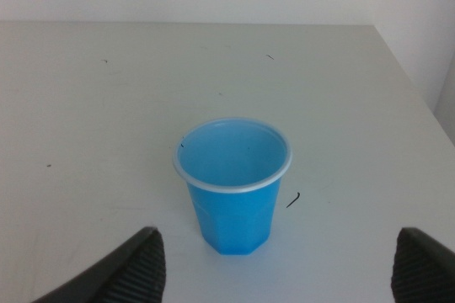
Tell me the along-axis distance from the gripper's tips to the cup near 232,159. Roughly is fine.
It's 16 centimeters.
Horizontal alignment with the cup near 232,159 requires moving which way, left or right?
That's left.
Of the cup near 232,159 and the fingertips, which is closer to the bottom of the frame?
The fingertips are nearer the bottom of the frame than the cup near 232,159.
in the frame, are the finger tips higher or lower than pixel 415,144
In the frame, the finger tips appear lower than pixel 415,144.
